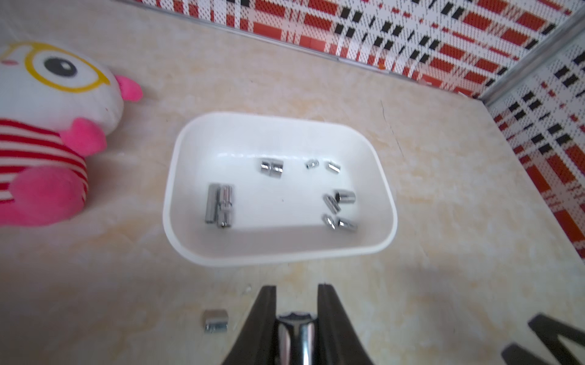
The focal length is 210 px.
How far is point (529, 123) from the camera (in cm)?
55.4
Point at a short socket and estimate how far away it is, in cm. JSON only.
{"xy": [330, 200], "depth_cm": 29.4}
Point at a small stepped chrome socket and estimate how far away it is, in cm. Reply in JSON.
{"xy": [334, 168], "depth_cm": 32.2}
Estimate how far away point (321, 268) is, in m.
0.258
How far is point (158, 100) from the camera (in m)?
0.309
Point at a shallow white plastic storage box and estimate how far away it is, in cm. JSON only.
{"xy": [279, 231], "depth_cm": 26.3}
